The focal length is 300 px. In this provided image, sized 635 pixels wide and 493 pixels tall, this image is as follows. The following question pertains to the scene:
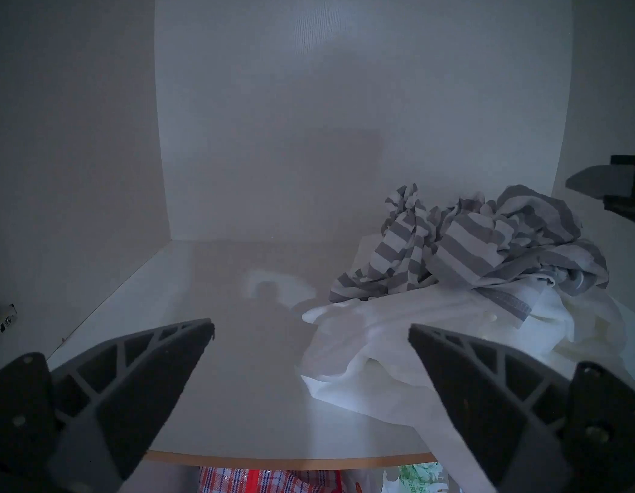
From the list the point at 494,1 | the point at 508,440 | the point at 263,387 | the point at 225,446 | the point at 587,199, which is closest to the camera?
the point at 508,440

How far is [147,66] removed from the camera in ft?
1.628

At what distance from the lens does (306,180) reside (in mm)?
639

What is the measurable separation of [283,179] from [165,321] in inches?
14.76

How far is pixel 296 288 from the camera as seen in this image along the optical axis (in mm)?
498

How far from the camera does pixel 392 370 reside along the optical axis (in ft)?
0.994

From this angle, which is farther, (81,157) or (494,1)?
(494,1)

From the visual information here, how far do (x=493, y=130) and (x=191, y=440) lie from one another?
77.6 cm

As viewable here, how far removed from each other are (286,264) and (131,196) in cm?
31.3

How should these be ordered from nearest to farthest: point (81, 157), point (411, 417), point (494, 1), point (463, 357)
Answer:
point (463, 357), point (411, 417), point (81, 157), point (494, 1)

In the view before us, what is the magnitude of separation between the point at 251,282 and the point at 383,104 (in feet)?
1.463

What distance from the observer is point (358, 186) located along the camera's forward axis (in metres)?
0.654

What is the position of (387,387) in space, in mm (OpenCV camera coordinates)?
(74, 147, 300)

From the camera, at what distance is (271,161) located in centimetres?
61.7

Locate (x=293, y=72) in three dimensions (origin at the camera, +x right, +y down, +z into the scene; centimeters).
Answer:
(-4.5, -34.4, 55.5)

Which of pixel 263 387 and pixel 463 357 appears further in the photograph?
pixel 263 387

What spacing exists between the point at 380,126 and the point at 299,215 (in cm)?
26.0

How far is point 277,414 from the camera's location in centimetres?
26.9

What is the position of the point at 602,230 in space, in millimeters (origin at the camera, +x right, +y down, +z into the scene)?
(615, -34, 541)

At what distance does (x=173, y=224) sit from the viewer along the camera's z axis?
650 millimetres

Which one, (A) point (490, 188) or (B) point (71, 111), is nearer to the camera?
(B) point (71, 111)

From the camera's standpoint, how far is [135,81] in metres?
0.467

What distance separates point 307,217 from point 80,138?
1.471 feet
